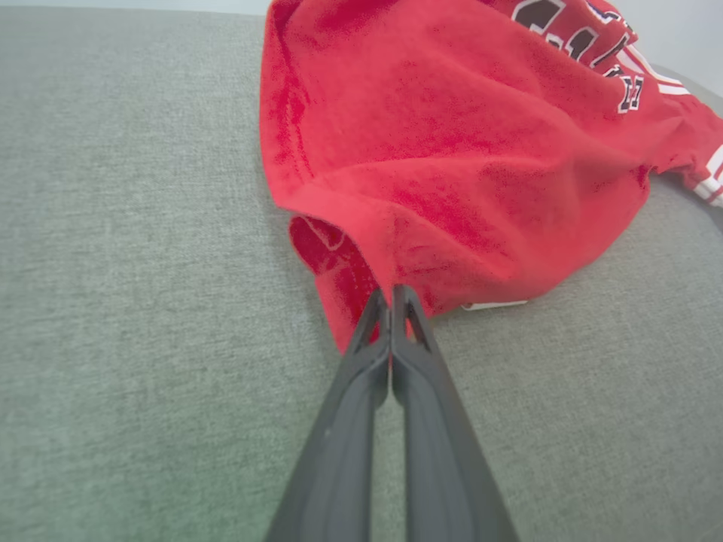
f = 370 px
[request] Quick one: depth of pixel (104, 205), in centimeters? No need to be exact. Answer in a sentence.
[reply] Looking through the camera, pixel (104, 205) is about 15 centimeters away.
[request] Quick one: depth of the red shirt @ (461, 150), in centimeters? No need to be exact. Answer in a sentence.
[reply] Looking through the camera, the red shirt @ (461, 150) is about 15 centimeters away.
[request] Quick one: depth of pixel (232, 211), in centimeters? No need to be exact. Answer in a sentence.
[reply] Looking through the camera, pixel (232, 211) is about 16 centimeters away.
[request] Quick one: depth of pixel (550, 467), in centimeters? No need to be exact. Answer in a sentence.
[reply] Looking through the camera, pixel (550, 467) is about 12 centimeters away.
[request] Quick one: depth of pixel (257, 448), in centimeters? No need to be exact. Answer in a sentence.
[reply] Looking through the camera, pixel (257, 448) is about 11 centimeters away.
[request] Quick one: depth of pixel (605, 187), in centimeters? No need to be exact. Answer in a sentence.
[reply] Looking through the camera, pixel (605, 187) is about 18 centimeters away.
